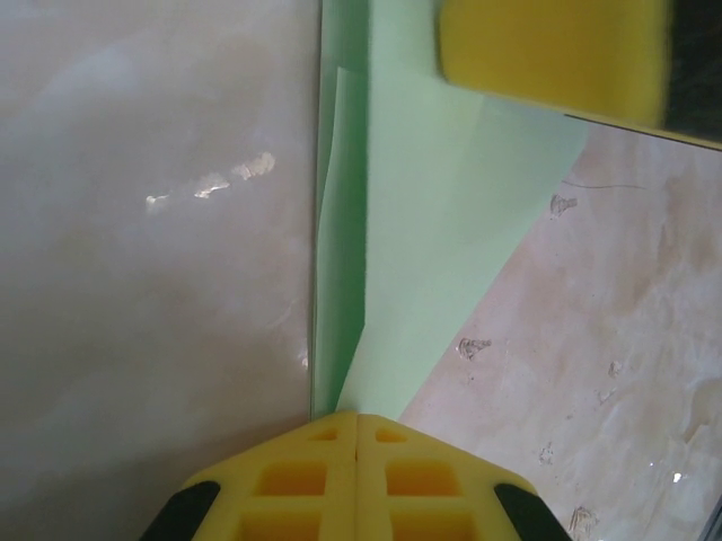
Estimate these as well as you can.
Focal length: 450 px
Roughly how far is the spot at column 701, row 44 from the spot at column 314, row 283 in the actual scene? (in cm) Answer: Roughly 6.7 centimeters.
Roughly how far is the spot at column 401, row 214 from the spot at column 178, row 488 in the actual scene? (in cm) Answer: Roughly 6.8 centimeters.
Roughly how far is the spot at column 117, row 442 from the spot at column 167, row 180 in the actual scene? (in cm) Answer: Roughly 4.3 centimeters.
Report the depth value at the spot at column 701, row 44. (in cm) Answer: Roughly 5.0 centimeters.
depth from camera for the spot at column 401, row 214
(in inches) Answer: Roughly 3.8 inches.
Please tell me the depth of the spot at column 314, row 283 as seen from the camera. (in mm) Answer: Roughly 88 millimeters.
